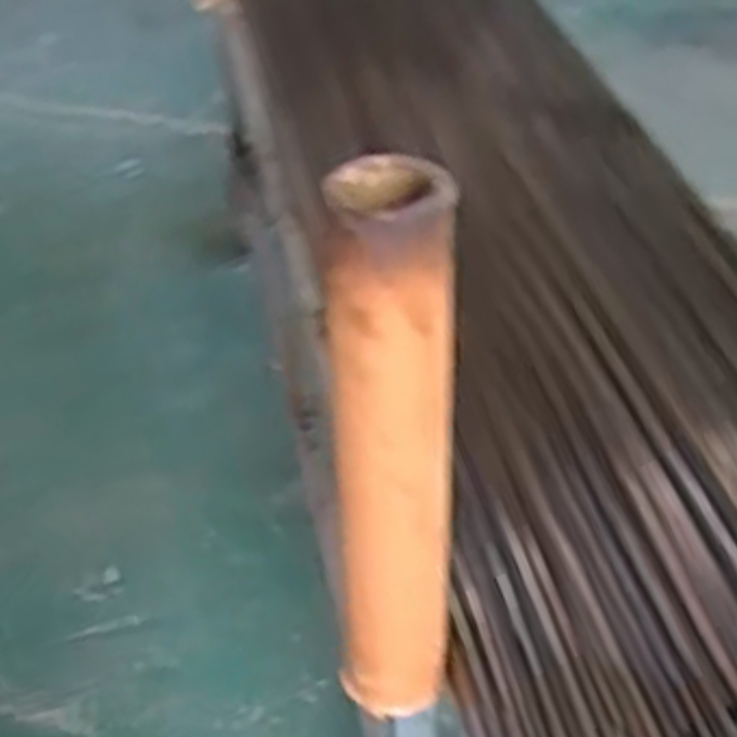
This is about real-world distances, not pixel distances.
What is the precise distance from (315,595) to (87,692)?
349 mm

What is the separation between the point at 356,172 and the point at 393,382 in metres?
0.153

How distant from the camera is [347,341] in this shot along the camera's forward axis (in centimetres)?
92.9

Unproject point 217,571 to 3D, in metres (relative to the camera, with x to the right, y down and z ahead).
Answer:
(-0.230, 0.311, 1.998)

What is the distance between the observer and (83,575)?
6.682ft

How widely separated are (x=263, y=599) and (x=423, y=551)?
940 millimetres

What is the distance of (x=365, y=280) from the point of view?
90.2 cm

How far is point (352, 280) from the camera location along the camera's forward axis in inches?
35.55

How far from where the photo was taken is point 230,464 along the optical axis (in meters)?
2.204

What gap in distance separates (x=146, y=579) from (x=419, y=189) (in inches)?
49.16

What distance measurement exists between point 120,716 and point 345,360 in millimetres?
1047

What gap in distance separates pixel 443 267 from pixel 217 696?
3.591 feet

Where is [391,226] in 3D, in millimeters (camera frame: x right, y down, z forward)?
(15, -94, 880)

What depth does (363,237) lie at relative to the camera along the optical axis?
88.4 cm

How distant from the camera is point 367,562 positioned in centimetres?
103.9

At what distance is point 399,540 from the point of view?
1021 millimetres

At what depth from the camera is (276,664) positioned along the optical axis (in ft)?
6.067

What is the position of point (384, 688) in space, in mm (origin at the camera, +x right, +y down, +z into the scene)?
(14, 276, 1117)
